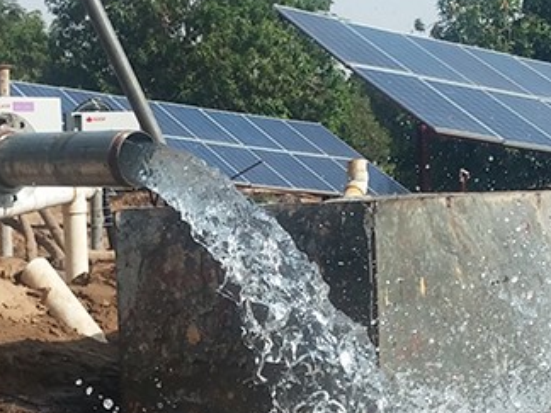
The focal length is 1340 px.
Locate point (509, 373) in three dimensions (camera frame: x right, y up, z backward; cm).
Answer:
(100, -71, -578)

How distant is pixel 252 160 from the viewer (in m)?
15.0

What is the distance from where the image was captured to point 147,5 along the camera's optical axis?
30473mm

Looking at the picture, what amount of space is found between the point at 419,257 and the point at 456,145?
14859mm

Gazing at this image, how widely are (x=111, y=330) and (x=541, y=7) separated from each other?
20791 mm

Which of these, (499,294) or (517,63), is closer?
(499,294)

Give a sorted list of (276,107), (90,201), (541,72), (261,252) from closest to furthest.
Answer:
(261,252), (90,201), (541,72), (276,107)

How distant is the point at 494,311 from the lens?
5.68m

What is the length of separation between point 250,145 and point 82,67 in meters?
16.5

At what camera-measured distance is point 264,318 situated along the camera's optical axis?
5289 mm

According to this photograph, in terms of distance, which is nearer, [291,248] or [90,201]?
[291,248]

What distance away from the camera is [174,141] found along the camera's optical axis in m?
14.2

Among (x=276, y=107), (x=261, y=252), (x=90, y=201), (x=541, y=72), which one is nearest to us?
(x=261, y=252)

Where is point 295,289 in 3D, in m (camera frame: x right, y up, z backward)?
(0.07, -0.32, -5.14)

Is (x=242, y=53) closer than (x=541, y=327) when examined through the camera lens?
No

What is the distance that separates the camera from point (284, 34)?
30344 mm

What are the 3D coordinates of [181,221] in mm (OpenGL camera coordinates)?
(-387, -63, -5491)

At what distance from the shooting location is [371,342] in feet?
16.9

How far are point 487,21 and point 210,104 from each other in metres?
6.32

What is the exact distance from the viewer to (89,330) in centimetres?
701

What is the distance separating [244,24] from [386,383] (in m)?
25.2

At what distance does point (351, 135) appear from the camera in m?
31.8

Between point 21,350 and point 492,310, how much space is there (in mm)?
2228
